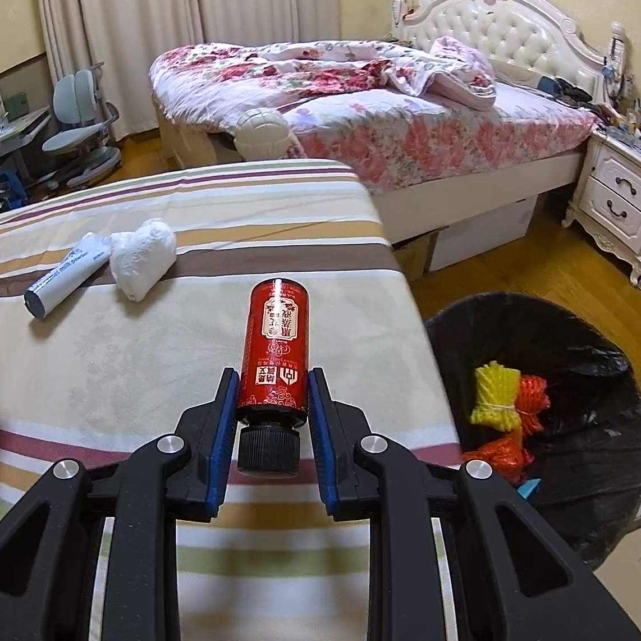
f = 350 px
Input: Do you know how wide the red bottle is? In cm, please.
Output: 2.2cm
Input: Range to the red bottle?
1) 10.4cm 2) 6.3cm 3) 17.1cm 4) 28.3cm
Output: 1
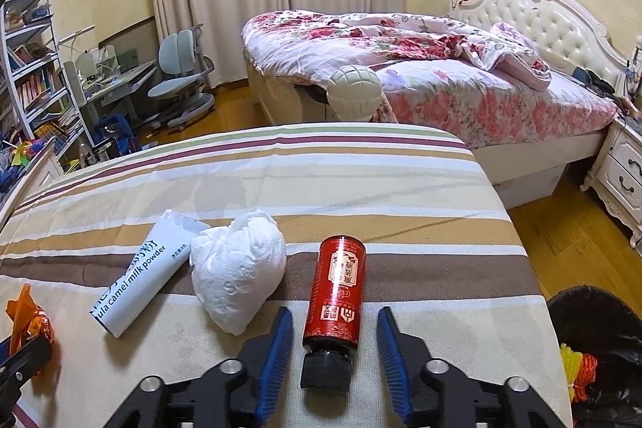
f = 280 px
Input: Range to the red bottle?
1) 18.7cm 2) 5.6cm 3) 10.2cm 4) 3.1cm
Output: 3
